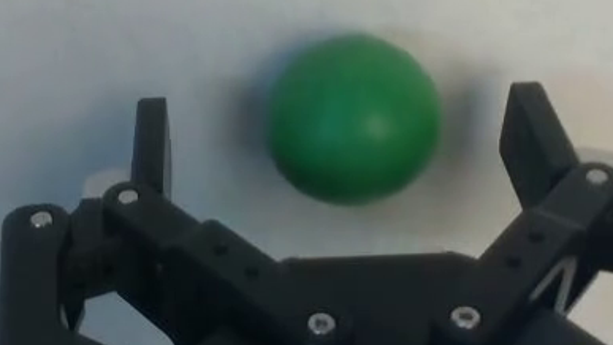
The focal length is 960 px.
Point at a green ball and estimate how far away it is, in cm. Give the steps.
Position in the image: (355, 117)
Endpoints: (266, 118), (441, 118)
Apparent size = 441 - 266 = 175 px
Physical size ≈ 4.3 cm
Distance = focal length × physical size / apparent size = 960 × 4.3 / 175 = 23.6 cm
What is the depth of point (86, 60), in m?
0.264
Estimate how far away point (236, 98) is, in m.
0.269
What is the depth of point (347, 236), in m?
0.300
